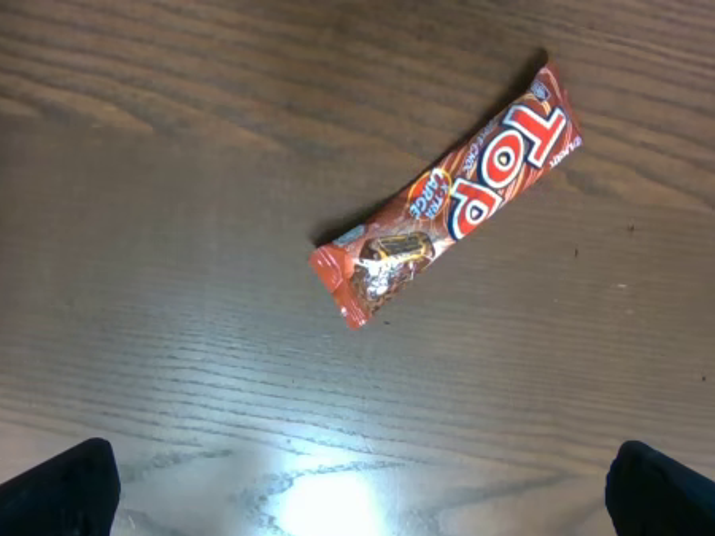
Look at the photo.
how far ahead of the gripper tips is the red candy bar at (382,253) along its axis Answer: 19 cm or so.
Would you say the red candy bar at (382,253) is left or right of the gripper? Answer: Hmm, right.
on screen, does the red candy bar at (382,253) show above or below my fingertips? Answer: In the picture, the red candy bar at (382,253) is above the fingertips.
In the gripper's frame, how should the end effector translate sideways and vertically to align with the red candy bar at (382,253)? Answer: It's 1 cm right and 4 cm down in the gripper's frame.
